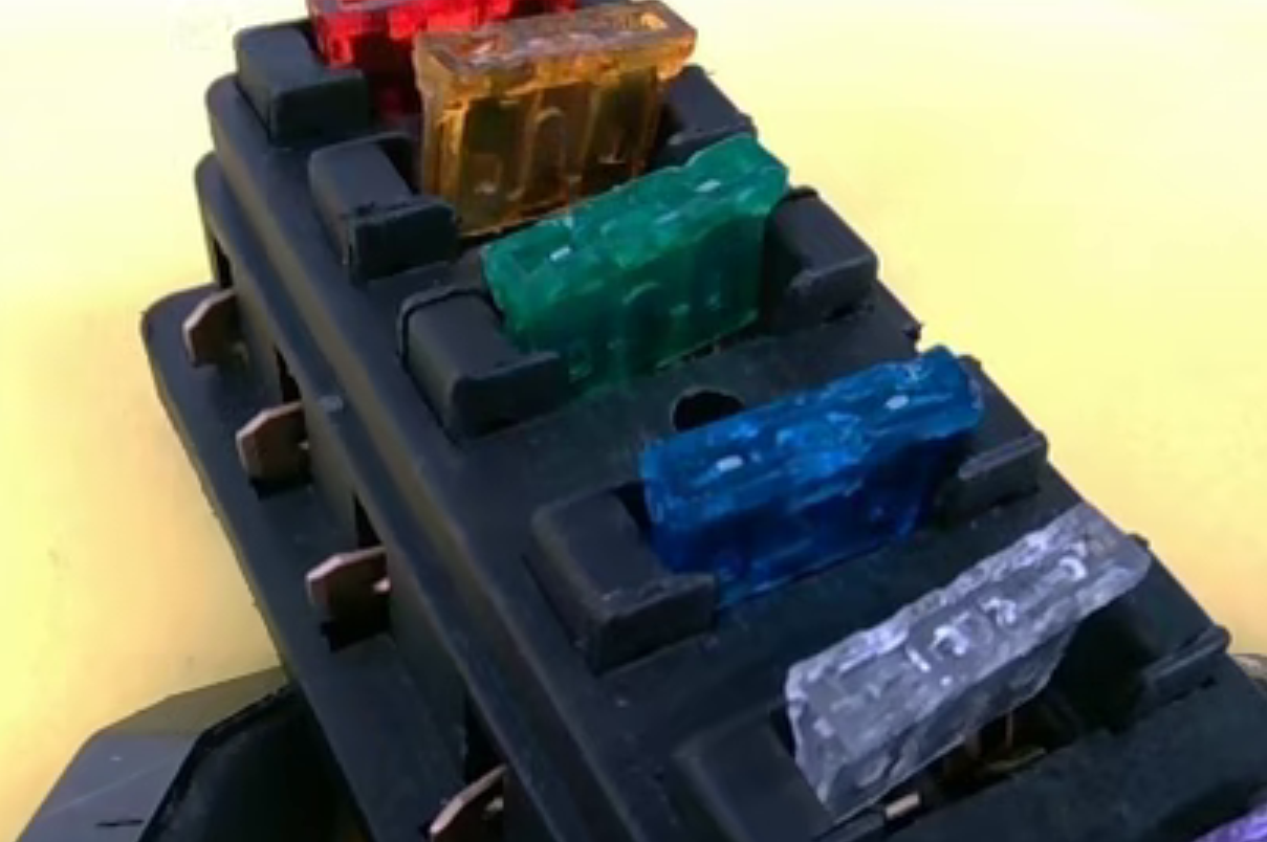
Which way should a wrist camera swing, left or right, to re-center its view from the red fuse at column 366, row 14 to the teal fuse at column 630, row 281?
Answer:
right
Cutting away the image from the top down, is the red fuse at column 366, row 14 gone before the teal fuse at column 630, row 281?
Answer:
yes
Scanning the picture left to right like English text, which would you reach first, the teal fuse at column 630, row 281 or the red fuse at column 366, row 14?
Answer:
the red fuse
